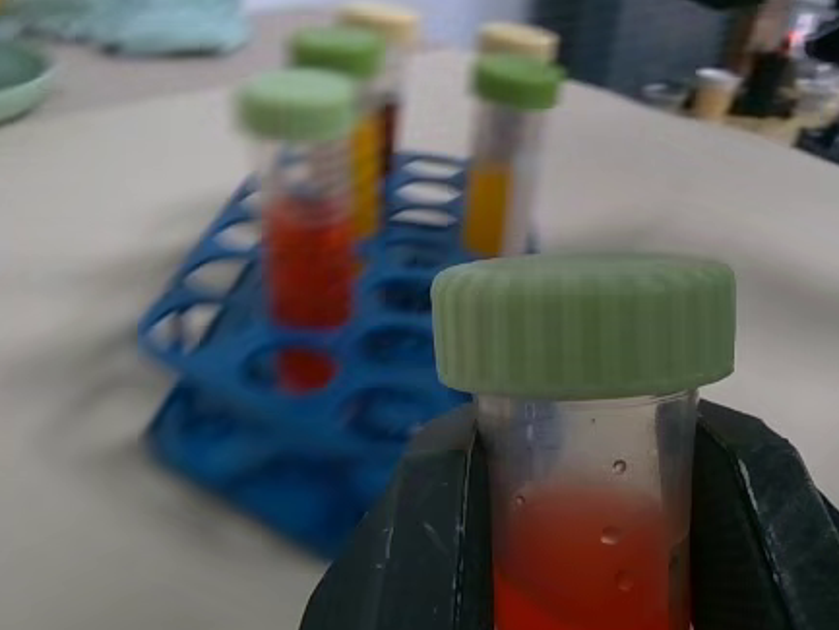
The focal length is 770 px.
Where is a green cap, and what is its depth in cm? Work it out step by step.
Pixel: (551, 326)
Opposite edges: (435, 326), (733, 326)
Apparent size = 733 - 435 = 298 px
Real size ≈ 3.0 cm
Depth = focal length × real size / apparent size = 770 × 3.0 / 298 = 7.8 cm
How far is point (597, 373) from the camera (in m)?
0.071
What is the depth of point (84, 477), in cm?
23.5
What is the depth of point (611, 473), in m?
0.079
